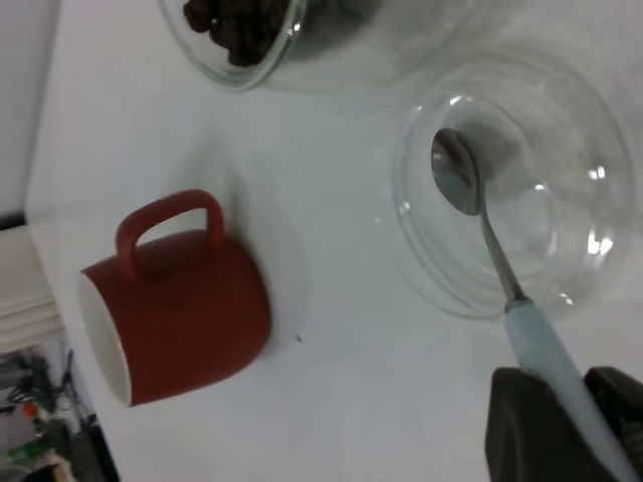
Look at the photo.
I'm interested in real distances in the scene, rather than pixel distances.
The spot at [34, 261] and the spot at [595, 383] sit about 900 mm from each other.
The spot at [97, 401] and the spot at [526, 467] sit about 852 mm from each other.
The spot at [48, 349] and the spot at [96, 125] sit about 1129 mm from each other.
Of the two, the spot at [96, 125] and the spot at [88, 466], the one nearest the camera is the spot at [96, 125].
